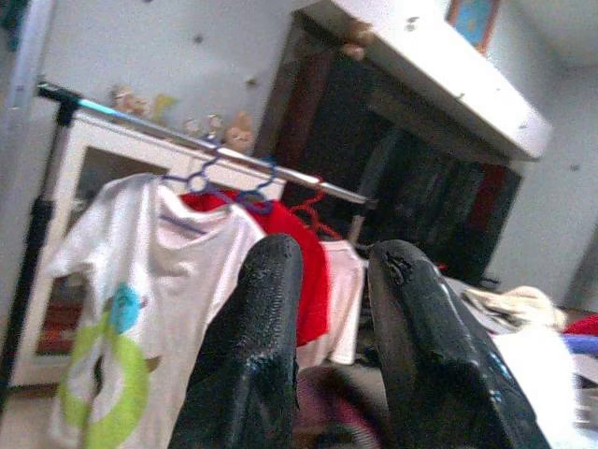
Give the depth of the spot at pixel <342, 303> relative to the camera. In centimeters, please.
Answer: approx. 88 centimeters
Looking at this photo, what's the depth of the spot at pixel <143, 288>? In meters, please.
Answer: approx. 0.72 meters
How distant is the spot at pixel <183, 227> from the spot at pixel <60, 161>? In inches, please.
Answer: approx. 9 inches
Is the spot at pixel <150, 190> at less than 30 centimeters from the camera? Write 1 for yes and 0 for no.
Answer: 0
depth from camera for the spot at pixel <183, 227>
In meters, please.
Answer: approx. 0.72 meters
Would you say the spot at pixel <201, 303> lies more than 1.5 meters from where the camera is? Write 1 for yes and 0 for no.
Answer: 0
